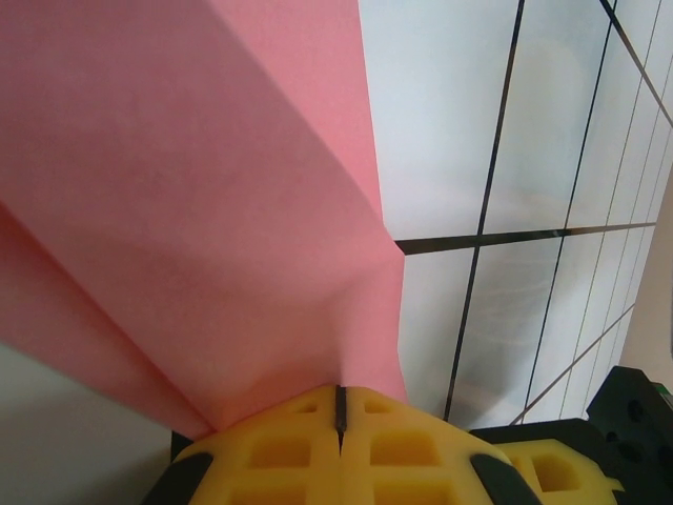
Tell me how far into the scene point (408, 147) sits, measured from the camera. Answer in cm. Around 9.6 cm
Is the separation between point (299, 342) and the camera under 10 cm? Yes
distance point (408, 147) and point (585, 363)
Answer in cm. Around 32.9 cm
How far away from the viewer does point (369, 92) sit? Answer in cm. Around 8.2 cm
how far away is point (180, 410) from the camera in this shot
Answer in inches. Around 2.6 in
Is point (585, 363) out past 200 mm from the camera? Yes
